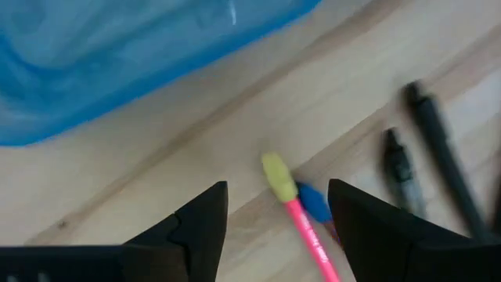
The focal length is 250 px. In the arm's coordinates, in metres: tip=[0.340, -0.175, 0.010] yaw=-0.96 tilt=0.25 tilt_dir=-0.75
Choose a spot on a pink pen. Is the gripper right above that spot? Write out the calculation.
Pink pen: pixel (296, 219)
Where the gripper would land: (273, 184)
Error right in the image ≈ 0.011 m
Error up in the image ≈ -0.019 m
Image right, in the arm's axes = (cos(yaw), sin(yaw)) = (cos(-0.96), sin(-0.96)) = (0.574, -0.819)
Image up, in the arm's axes = (-sin(yaw), cos(yaw)) = (0.819, 0.574)
Move = error right · image right + error up · image up = 0.011 · (0.574, -0.819) + (-0.019) · (0.819, 0.574) = (-0.009, -0.020) m
New position = tip + move = (0.340, -0.175) + (-0.009, -0.020) = (0.331, -0.195) m
Distance to move = √((-0.009)² + (-0.020)²) = 0.022 m
Lined up (within 0.02 m)? 0.022 ≥ 0.02, so no
